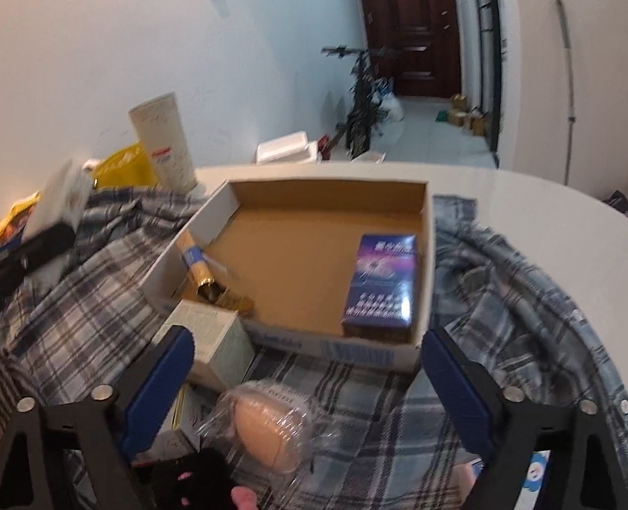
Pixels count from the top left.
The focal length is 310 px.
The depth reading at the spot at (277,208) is 36.8 cm.
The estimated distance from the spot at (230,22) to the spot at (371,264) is 140.2 cm.
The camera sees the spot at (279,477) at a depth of 15.2 cm.
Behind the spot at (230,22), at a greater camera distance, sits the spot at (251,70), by 23.8 cm.
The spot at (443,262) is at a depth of 25.5 cm.
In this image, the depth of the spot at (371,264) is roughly 24.9 cm.
